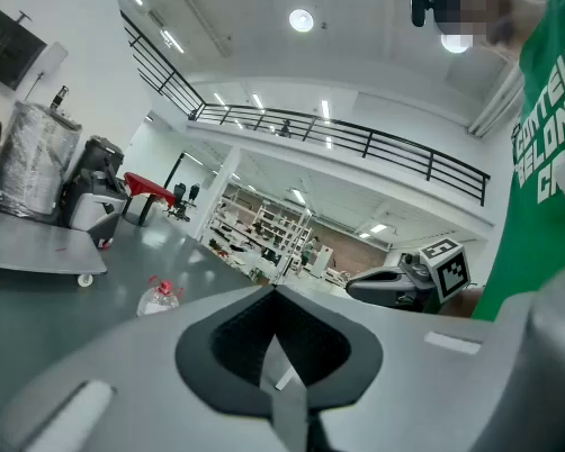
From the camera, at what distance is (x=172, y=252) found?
239.2cm

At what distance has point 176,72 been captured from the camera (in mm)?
3053

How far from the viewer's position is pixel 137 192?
2.088 m

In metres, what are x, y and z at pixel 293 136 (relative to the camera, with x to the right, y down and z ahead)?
(0.254, -2.006, 3.489)

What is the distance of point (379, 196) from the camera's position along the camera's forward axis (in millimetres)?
2750

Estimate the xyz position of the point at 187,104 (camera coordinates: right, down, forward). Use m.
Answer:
(-3.056, -3.859, 4.149)

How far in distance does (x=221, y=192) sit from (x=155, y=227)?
1.568 metres

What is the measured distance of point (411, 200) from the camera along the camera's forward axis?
7.934ft

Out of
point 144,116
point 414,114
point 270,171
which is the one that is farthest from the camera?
point 270,171

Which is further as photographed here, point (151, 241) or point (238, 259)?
point (238, 259)

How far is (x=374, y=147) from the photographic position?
2.881 m

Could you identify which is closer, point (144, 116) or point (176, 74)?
point (144, 116)

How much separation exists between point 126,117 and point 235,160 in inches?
92.55

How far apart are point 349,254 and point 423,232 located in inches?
132.01

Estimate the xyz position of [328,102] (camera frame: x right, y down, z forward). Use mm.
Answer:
(1633, -4228, 4893)

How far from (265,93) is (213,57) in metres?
2.563

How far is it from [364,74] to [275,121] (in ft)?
8.097

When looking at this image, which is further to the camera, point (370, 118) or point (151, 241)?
point (370, 118)

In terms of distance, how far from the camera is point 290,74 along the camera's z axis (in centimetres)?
356.2

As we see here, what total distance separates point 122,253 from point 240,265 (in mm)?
2470

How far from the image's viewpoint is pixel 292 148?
3.085m

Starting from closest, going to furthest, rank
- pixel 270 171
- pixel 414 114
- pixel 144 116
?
pixel 144 116, pixel 414 114, pixel 270 171

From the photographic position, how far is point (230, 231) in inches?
156.13
